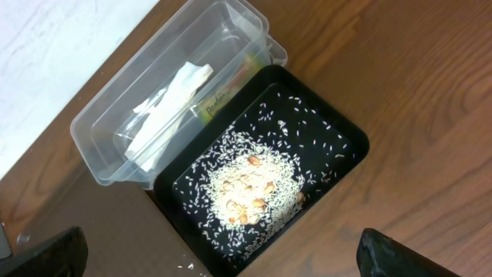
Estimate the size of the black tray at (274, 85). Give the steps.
True size: about 28.7 cm
Edges: (182, 235), (325, 102)
Apparent size = sqrt((325 - 182)^2 + (235 - 102)^2) = 195 px
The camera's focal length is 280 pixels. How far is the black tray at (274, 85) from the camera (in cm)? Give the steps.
Depth = focal length * true size / apparent size = 280 * 28.7 / 195 = 41.2 cm
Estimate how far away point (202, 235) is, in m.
0.42
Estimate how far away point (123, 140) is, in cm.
49.4
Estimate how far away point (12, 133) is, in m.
0.56
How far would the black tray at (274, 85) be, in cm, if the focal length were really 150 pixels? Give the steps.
Depth = focal length * true size / apparent size = 150 * 28.7 / 195 = 22.1 cm
